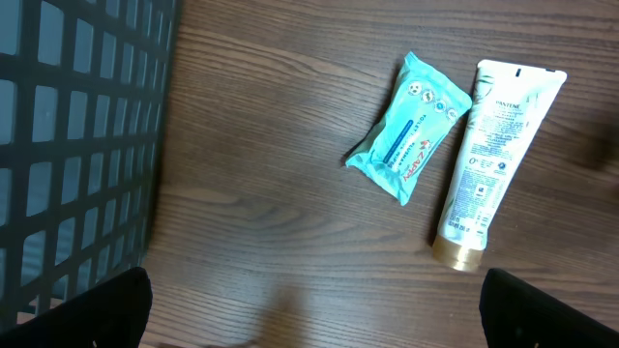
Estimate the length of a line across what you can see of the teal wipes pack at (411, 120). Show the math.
Real size ~ 12.4 cm
Opposite edges: (373, 179), (443, 74)
Size in the image = sqrt((443 - 373)**2 + (179 - 74)**2) = 126 px
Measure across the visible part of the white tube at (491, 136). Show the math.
Real size ~ 21.6 cm
Opposite edges: (435, 257), (524, 66)
Size in the image = sqrt((524 - 435)**2 + (257 - 66)**2) = 211 px
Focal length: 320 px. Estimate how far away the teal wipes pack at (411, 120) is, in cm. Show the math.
Depth = focal length * real size / size in the image = 320 * 12.4 / 126 = 31.5 cm
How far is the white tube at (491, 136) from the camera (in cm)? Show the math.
Depth = focal length * real size / size in the image = 320 * 21.6 / 211 = 32.8 cm
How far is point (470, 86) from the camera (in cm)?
33.0
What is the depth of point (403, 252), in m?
0.359
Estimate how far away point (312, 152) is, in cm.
34.1
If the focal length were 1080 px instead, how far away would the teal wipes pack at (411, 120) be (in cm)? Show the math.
Depth = focal length * real size / size in the image = 1080 * 12.4 / 126 = 106.3 cm
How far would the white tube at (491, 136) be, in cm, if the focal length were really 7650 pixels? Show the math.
Depth = focal length * real size / size in the image = 7650 * 21.6 / 211 = 783.1 cm
